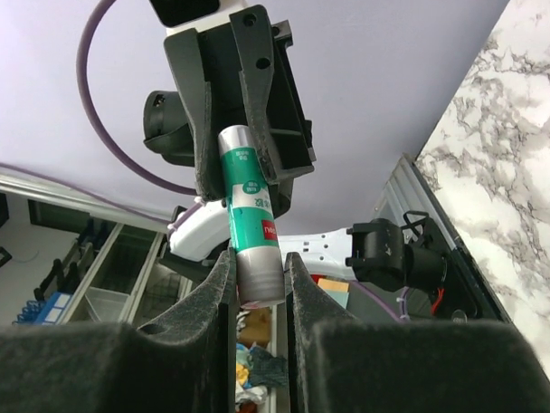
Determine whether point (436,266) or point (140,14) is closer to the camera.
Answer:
Point (436,266).
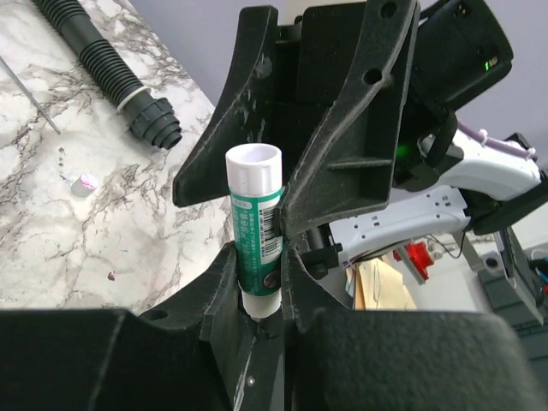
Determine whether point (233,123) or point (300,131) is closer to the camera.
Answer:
Point (233,123).
